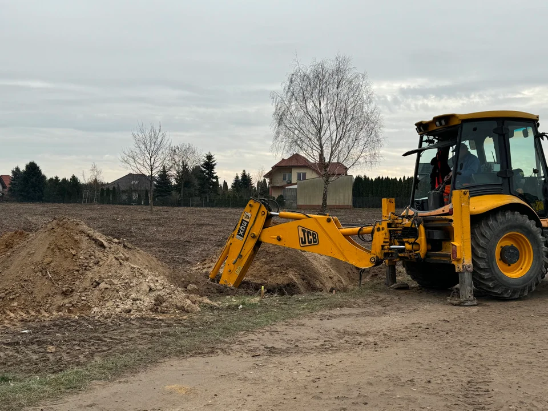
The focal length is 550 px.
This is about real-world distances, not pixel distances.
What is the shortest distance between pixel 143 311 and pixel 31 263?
2.10m

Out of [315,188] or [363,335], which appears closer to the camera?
[363,335]

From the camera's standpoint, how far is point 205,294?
855 cm

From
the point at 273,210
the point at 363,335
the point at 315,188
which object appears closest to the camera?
the point at 363,335

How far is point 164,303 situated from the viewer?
24.6ft

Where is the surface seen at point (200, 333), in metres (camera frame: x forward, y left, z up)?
(6.41, 0.85, -1.49)

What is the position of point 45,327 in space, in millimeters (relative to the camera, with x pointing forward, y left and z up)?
(6617, 2739, -1464)

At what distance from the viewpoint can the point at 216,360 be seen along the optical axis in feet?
17.8

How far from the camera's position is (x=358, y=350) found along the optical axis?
18.5 feet

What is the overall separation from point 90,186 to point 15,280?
67.7 m

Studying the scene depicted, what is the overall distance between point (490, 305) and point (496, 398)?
3746 millimetres

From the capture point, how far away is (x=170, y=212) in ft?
124

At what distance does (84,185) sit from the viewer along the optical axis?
69.8m

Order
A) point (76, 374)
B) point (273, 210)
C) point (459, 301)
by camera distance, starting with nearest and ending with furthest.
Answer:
1. point (76, 374)
2. point (459, 301)
3. point (273, 210)

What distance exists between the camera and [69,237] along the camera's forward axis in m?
8.60

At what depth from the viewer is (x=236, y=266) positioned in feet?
29.2

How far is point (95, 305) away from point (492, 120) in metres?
6.33

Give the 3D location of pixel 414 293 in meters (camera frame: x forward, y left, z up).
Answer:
(9.16, -2.33, -1.46)

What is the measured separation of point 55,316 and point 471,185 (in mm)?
6051

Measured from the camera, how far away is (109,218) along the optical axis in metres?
29.3

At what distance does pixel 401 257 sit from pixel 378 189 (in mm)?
47297

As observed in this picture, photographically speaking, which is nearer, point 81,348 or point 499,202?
point 81,348

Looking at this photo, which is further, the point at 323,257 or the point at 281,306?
the point at 323,257
